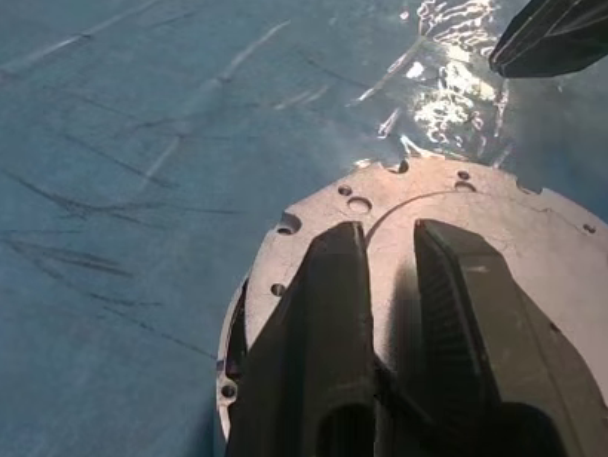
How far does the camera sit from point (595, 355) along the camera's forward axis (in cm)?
10.3

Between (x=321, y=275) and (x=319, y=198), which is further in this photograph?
(x=319, y=198)

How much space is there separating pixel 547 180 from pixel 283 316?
0.553ft

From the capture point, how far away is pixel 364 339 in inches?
2.69

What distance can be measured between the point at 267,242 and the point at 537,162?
0.141 meters

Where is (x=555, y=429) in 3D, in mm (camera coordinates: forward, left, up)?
(60, -26, -21)

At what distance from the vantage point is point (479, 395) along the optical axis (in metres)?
0.065

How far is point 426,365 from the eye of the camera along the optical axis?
0.089 metres

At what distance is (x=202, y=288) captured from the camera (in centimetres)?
15.8

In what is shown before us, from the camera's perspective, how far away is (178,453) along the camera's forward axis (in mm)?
127

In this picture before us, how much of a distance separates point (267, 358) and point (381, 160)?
146 mm

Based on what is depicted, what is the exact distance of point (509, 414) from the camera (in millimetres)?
63

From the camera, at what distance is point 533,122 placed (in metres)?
0.241

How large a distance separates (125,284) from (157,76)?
0.331 ft

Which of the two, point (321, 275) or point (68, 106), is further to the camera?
point (68, 106)

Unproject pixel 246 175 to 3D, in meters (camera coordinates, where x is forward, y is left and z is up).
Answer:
(0.192, 0.019, 0.017)

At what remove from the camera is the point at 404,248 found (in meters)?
0.117

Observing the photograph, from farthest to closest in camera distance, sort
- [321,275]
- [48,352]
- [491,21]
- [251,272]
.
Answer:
1. [491,21]
2. [48,352]
3. [251,272]
4. [321,275]

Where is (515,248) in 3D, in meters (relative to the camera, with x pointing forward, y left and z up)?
(0.120, -0.044, -0.004)

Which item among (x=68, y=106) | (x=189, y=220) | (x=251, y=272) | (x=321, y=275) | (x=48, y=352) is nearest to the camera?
(x=321, y=275)

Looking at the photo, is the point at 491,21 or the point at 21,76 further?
the point at 491,21

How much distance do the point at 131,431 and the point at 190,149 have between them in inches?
3.88

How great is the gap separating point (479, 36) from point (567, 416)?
10.46 inches
